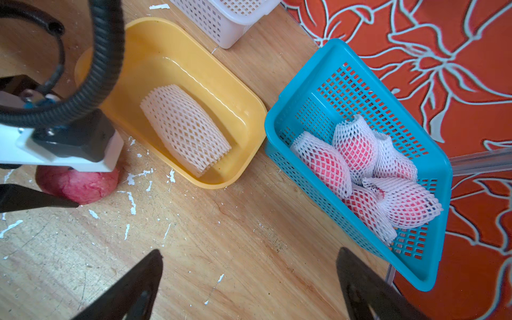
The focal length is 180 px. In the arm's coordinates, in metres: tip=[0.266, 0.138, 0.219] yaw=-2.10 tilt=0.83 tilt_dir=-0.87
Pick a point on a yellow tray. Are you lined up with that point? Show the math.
Yellow tray: at (166, 58)
Going straight down, the gripper lands at: (206, 230)
Error right in the picture ≈ -0.093 m
Error up in the picture ≈ 0.269 m
Picture right, in the arm's axes = (cos(yaw), sin(yaw)) = (cos(-2.10), sin(-2.10)) = (-0.505, -0.863)
Picture up, in the arm's axes = (-sin(yaw), cos(yaw)) = (0.863, -0.505)
Move = error right * picture right + error up * picture up = -0.093 * (-0.505, -0.863) + 0.269 * (0.863, -0.505) = (0.279, -0.056) m
Target = tip + move = (0.266, 0.138) + (0.279, -0.056) = (0.545, 0.082) m
Distance to move = sqrt(0.279^2 + (-0.056)^2) = 0.285 m
Lined up (within 0.02 m)? 0.285 >= 0.02, so no
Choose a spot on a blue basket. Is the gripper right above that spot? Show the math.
Blue basket: at (335, 88)
Going straight down, the gripper lands at: (206, 230)
Error right in the picture ≈ 0.249 m
Error up in the picture ≈ 0.270 m
Picture right, in the arm's axes = (cos(yaw), sin(yaw)) = (cos(-2.10), sin(-2.10)) = (-0.505, -0.863)
Picture up, in the arm's axes = (-sin(yaw), cos(yaw)) = (0.863, -0.505)
Move = error right * picture right + error up * picture up = 0.249 * (-0.505, -0.863) + 0.270 * (0.863, -0.505) = (0.107, -0.351) m
Target = tip + move = (0.266, 0.138) + (0.107, -0.351) = (0.373, -0.213) m
Distance to move = sqrt(0.107^2 + (-0.351)^2) = 0.367 m
Lined up (within 0.02 m)? 0.367 >= 0.02, so no
